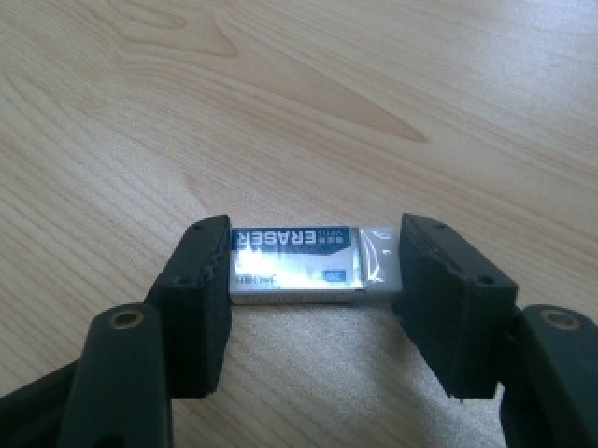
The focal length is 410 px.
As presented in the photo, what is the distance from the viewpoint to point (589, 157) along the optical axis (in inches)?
5.15

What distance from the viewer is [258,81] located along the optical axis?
0.140 metres

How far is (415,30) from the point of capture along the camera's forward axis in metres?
0.151

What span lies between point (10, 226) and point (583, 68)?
0.642 feet

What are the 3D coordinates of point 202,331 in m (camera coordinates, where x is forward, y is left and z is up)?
(0.068, 0.016, -0.018)

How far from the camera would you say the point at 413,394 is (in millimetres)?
101

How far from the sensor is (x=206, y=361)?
0.070 metres

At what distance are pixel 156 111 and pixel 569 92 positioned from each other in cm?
14.0

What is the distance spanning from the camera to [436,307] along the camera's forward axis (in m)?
0.077

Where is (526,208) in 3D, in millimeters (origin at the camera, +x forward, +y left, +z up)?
(123, -67, 5)

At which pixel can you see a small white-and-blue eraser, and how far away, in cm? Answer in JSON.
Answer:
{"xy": [296, 267], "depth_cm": 9.1}

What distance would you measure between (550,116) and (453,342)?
102mm

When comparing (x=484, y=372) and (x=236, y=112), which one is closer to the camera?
(x=484, y=372)

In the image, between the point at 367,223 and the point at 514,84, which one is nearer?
the point at 367,223

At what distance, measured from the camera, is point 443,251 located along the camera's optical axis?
0.078m

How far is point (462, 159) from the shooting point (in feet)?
0.424

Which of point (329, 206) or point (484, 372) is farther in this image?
point (329, 206)
